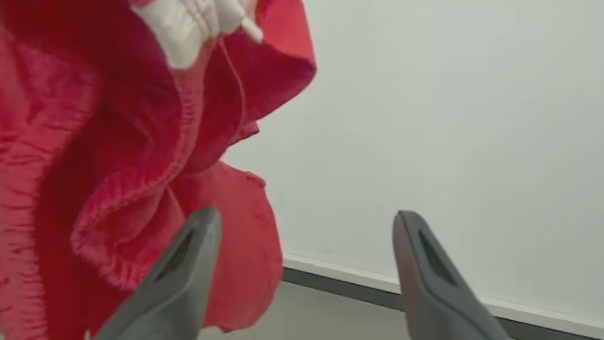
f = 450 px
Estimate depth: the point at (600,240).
56.5 cm.
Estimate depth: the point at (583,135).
51.9 cm.
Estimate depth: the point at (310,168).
73.9 cm.
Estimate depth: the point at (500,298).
67.7 cm.
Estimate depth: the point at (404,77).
59.3 cm.
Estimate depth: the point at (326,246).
80.6 cm.
